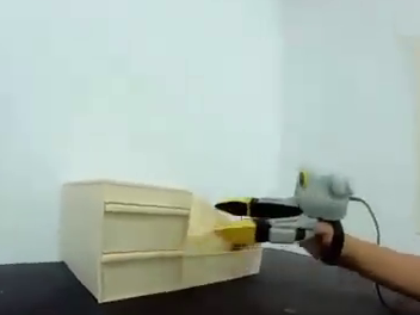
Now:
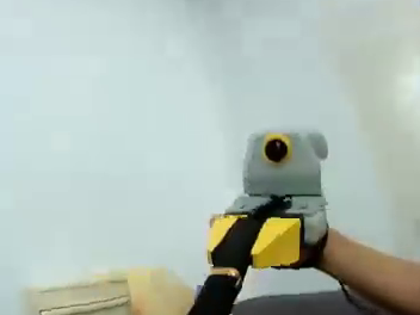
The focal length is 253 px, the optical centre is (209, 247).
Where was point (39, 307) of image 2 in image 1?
[105, 199]
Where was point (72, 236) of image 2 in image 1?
[127, 144]
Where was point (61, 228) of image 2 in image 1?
[118, 133]
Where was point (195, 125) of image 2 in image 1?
[260, 74]
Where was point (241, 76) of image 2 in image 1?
[313, 43]
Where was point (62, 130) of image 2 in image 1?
[139, 42]
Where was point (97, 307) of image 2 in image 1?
[160, 211]
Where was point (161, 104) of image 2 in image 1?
[234, 45]
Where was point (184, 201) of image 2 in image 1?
[235, 139]
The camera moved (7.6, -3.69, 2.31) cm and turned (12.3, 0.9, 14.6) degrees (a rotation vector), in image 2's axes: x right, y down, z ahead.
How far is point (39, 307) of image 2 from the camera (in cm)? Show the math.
Same point in image 1: (105, 199)
Lens distortion: too large to triangulate
Depth ~ 24.1 cm
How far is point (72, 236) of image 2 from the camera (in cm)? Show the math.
Same point in image 1: (127, 144)
Lens distortion: too large to triangulate
Depth ~ 47.2 cm
